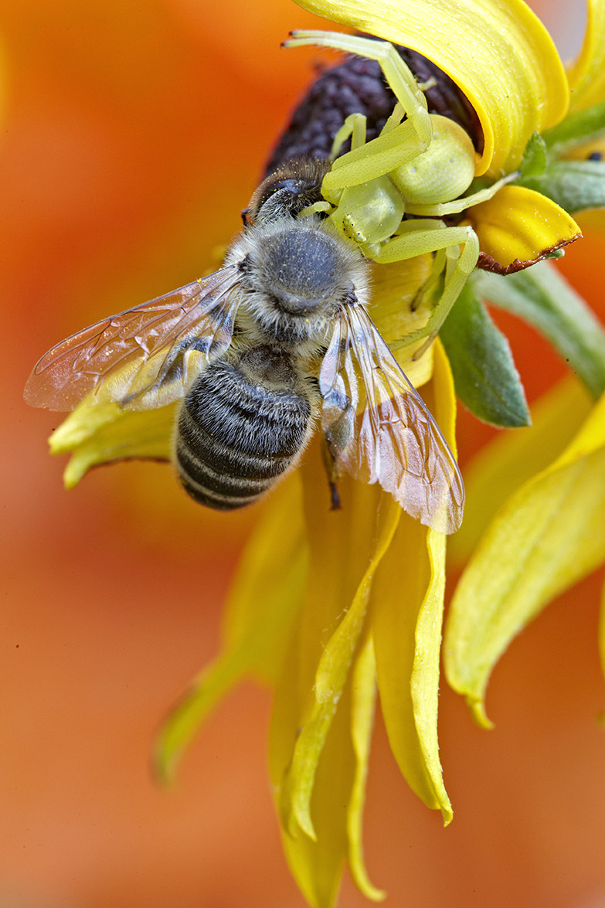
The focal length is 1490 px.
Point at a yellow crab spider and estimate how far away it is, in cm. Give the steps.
Position in the image: (402, 178)
Endpoints: (350, 36), (448, 311)
Apparent size = sqrt((448 - 350)^2 + (311 - 36)^2) = 292 px
Physical size ≈ 1.1 cm
Distance from the camera = focal length * physical size / apparent size = 1490 * 1.1 / 292 = 5.6 cm
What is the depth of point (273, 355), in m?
0.058
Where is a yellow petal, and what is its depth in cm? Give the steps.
Position in the image: (414, 632)
Endpoints: (418, 795), (436, 345)
Apparent size = sqrt((436 - 418)^2 + (795 - 345)^2) = 450 px
Physical size ≈ 1.7 cm
Distance from the camera = focal length * physical size / apparent size = 1490 * 1.7 / 450 = 5.6 cm
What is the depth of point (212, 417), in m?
0.057
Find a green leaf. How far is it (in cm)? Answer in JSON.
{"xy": [484, 364], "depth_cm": 5.8}
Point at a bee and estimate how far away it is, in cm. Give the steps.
Position in the image: (269, 365)
Endpoints: (98, 321), (454, 460)
Apparent size = sqrt((454 - 98)^2 + (460 - 321)^2) = 382 px
Physical size ≈ 1.5 cm
Distance from the camera = focal length * physical size / apparent size = 1490 * 1.5 / 382 = 5.9 cm
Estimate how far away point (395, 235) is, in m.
0.058
